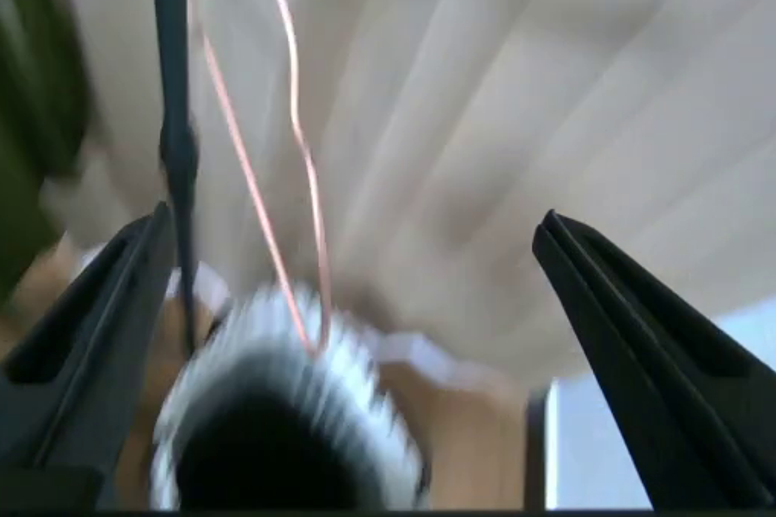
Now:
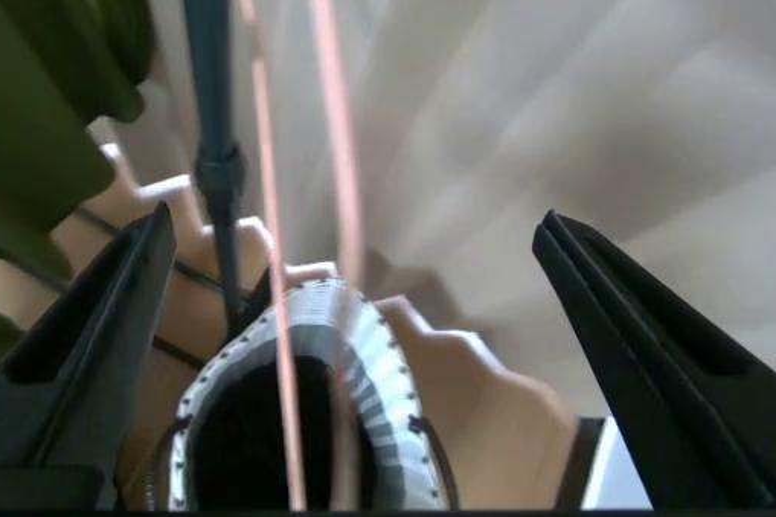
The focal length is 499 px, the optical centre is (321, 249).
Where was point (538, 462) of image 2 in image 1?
[501, 453]
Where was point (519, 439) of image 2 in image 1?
[478, 435]
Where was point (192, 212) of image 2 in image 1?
hidden
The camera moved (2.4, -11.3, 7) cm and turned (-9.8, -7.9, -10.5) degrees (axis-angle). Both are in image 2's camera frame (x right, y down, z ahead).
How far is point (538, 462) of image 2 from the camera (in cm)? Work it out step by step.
Match in image 1: (501, 453)
Lens distortion: small
With the camera's turn undone = (501, 453) rotated by (9.8, 7.9, 10.5) degrees = (536, 402)
Parallax in y = 402 − 462 = -60 px
Pixels from centre = 402 − 249 = 153 px
Depth = (focal length × move down − pixels from centre × move ahead) ÷ parallax = (499 × (-11.3) − 153 × 7) ÷ (-60) = (-5638.7 − 1071) ÷ (-60) = -6709.7 ÷ (-60) = 111.8 cm
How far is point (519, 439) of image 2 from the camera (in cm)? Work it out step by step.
Match in image 1: (478, 435)
Lens distortion: small
With the camera's turn undone = (478, 435) rotated by (9.8, 7.9, 10.5) degrees = (517, 381)
Parallax in y = 381 − 439 = -58 px
Pixels from centre = 381 − 249 = 132 px
Depth = (focal length × move down − pixels from centre × move ahead) ÷ parallax = (499 × (-11.3) − 132 × 7) ÷ (-58) = (-5638.7 − 924) ÷ (-58) = -6562.7 ÷ (-58) = 113.1 cm
